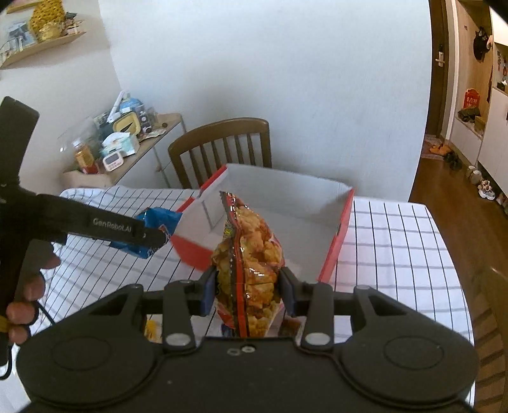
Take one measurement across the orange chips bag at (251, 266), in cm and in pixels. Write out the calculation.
Physical span ~ 3.6 cm
Edges: (212, 262), (279, 269)
Span in pixels = sqrt((279 - 212)**2 + (269 - 262)**2) = 67 px
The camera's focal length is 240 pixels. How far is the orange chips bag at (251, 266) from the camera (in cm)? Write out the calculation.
Distance from the camera = focal length * physical span / span in pixels = 240 * 3.6 / 67 = 12.9 cm
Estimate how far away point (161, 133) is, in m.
1.01
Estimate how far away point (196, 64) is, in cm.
94.2
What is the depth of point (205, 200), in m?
0.48
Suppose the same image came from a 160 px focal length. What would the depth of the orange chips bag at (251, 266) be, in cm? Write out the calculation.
Distance from the camera = focal length * physical span / span in pixels = 160 * 3.6 / 67 = 8.6 cm
